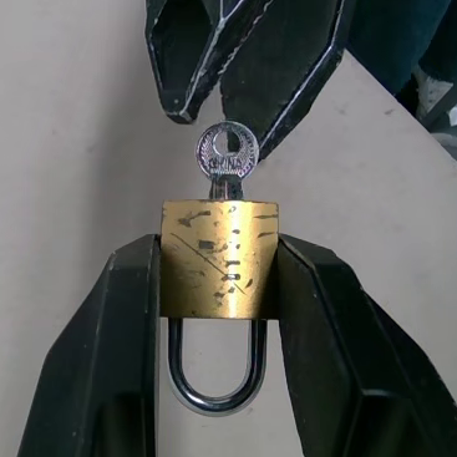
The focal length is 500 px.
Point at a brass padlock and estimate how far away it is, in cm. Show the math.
Location: (218, 259)
Endpoints: (219, 199), (219, 318)
Apparent size = 318 - 199 = 119 px
Real size ~ 2.1 cm
Distance = focal length * real size / apparent size = 500 * 2.1 / 119 = 8.8 cm
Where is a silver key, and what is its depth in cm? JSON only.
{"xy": [223, 155], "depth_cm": 9.7}
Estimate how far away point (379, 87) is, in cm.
25.6
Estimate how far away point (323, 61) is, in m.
0.095
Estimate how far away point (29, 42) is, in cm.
26.8
